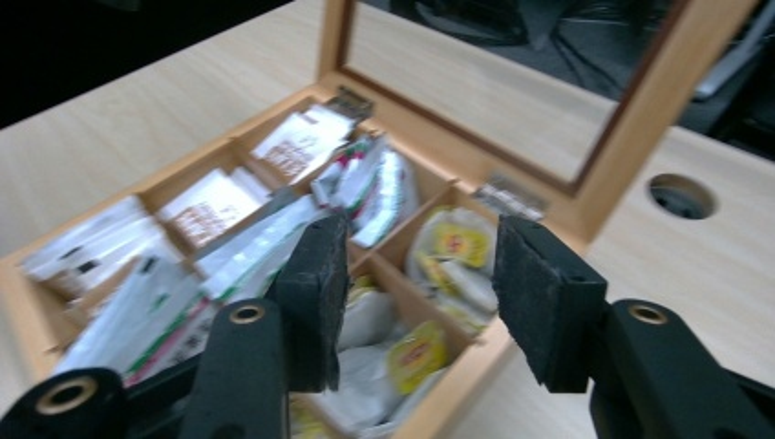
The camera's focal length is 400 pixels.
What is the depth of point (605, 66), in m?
1.547
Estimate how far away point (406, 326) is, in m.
0.226
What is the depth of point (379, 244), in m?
0.209
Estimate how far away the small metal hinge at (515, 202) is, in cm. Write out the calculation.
Real size ≈ 3.7 cm
Edges: (485, 185), (542, 218)
Size in pixels = √((542 - 485)² + (218 - 185)²) = 66 px
Distance from the camera = focal length · real size / size in pixels = 400 · 3.7 / 66 = 22.4 cm
